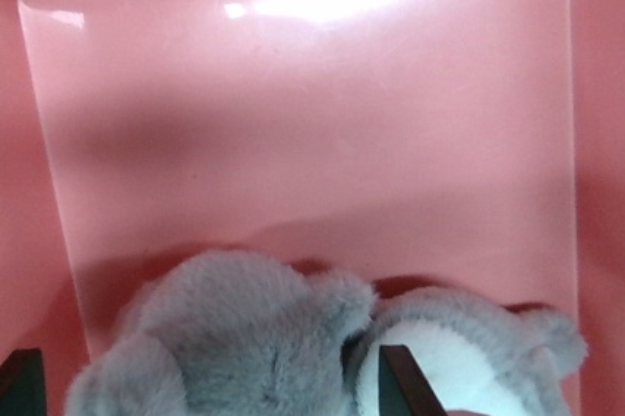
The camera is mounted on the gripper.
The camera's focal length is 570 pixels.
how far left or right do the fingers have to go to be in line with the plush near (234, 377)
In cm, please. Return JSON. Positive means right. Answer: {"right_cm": 0.6}
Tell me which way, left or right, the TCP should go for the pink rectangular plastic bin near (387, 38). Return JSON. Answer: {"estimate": "right"}
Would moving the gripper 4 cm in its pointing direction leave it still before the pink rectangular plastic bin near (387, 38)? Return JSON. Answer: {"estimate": true}
